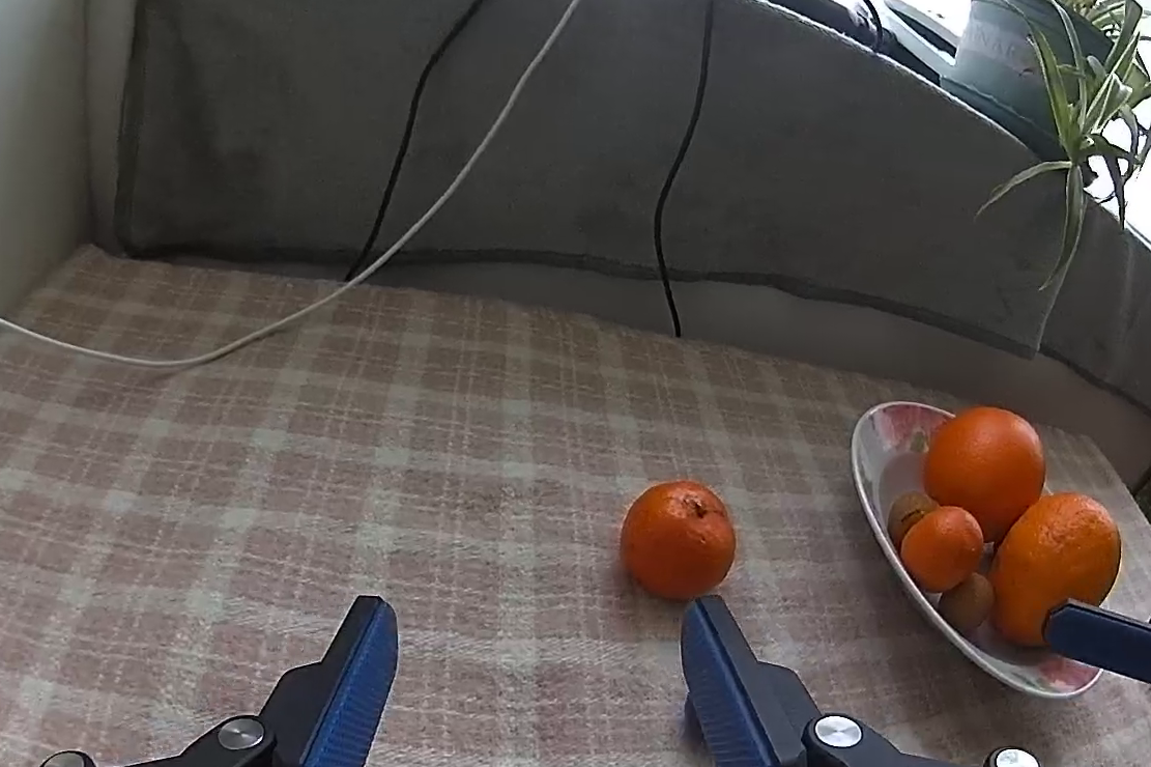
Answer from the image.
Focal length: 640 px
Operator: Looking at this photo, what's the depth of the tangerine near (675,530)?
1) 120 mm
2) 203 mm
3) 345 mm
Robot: 2
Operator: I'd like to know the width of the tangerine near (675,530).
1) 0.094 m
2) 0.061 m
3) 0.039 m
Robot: 3
